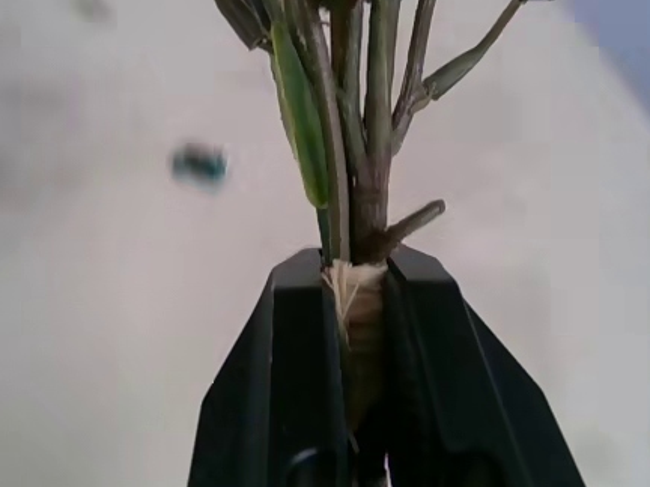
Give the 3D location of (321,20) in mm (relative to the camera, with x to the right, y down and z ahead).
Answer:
(-1, -36, 94)

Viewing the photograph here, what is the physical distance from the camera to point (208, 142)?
1.215ft

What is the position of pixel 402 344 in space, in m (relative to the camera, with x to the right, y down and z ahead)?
(0.009, 0.012, 0.073)

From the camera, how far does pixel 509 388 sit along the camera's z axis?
68mm

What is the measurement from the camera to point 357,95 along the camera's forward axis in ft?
0.313

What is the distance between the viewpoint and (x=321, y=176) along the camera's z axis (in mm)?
92

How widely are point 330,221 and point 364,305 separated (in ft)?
0.052

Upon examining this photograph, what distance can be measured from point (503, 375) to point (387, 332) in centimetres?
1.6

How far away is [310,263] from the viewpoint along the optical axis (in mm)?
84

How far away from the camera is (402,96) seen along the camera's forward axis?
109 millimetres

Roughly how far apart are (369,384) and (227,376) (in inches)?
0.80

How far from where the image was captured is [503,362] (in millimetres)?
70

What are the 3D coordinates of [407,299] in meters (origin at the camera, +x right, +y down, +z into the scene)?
(0.010, 0.007, 0.077)

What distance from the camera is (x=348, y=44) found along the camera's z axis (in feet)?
0.308

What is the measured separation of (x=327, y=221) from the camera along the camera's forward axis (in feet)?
0.307
